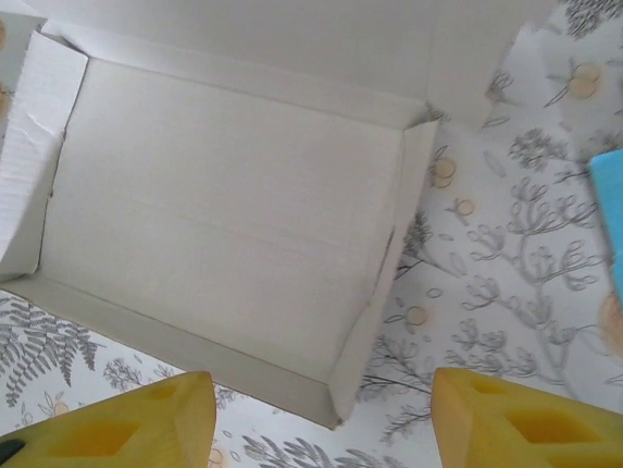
> What's the range from the camera to pixel (615, 432)? Report lengths in m. Answer in a sentence.
The depth is 0.063m.
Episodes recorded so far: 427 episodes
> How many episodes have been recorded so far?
So far, 427 episodes have been recorded.
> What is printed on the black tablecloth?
The tablecloth is white rather than black, and it is printed with plants and small orange fruit or berries.
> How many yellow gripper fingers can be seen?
Two fingers
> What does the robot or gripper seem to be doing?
It seems to be held over an open cardboard box, perhaps to put something in it or to close it, though the exact task isn't clear.
> How far is the tray at (219, 230) from me, looking through this camera? Report lengths in m. Tell me briefly.
Estimated at 0.221m.
